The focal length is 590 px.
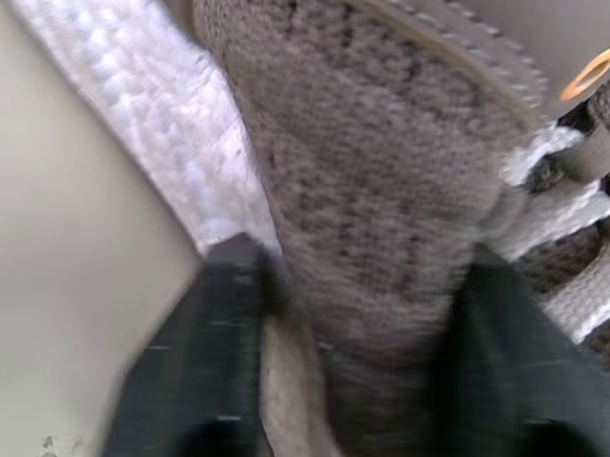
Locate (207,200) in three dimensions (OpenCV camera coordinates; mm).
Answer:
(-17, -5, 105)

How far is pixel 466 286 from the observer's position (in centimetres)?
7.0

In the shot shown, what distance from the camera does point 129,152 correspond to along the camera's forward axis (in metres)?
0.104

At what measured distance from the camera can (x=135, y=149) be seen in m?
0.103

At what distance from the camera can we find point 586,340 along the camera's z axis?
3.79 inches

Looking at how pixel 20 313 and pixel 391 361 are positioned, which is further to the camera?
pixel 20 313

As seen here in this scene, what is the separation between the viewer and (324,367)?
0.241 ft

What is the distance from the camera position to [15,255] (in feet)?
0.313

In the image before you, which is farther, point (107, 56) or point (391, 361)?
point (107, 56)

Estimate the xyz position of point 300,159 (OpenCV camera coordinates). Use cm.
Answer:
(0.0, -0.8, 6.5)

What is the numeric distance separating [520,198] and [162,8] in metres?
0.067

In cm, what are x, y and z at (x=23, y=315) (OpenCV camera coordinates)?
(-4.6, 1.4, 9.5)

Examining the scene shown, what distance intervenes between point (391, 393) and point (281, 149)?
0.032 m

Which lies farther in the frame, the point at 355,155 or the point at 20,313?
the point at 20,313

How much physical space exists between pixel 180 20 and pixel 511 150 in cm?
6.4

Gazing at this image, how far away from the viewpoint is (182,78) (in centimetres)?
10.3

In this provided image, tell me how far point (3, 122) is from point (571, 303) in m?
0.095

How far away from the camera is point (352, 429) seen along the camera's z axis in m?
0.075

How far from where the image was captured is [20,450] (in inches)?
3.60

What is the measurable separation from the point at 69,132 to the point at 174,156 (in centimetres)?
1.9
